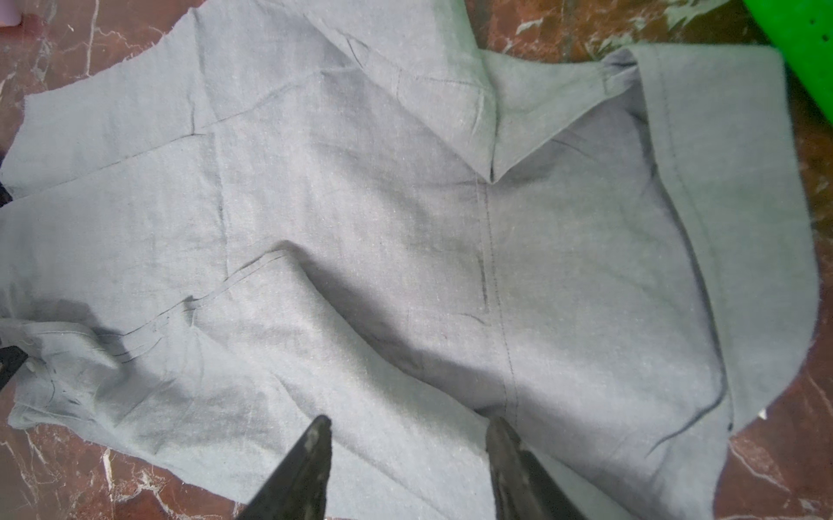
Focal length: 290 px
Q: How far the fingers are from the fabric at (368, 222)? [inches] Round it. Digits only.
A: 5
